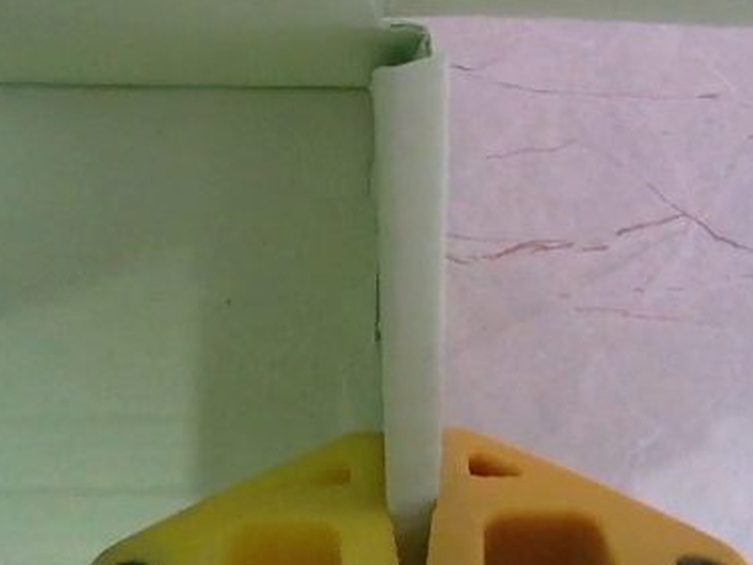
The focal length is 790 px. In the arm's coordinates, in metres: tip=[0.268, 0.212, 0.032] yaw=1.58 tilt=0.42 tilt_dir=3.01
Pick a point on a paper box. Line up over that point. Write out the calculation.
Paper box: pixel (79, 287)
Spot straight below the gripper: (400, 419)
Error right in the image ≈ -0.045 m
Error up in the image ≈ 0.020 m
Image right, in the arm's axes = (cos(yaw), sin(yaw)) = (cos(1.58), sin(1.58)) = (-0.009, 1.000)
Image up, in the arm's axes = (-sin(yaw), cos(yaw)) = (-1.000, -0.009)
Move = error right · image right + error up · image up = -0.045 · (-0.009, 1.000) + 0.020 · (-1.000, -0.009) = (-0.020, -0.045) m
Target = tip + move = (0.268, 0.212) + (-0.020, -0.045) = (0.248, 0.167) m
Length of the move = √((-0.020)² + (-0.045)²) = 0.049 m
Lined up already (within 0.02 m)? 0.049 ≥ 0.02, so no
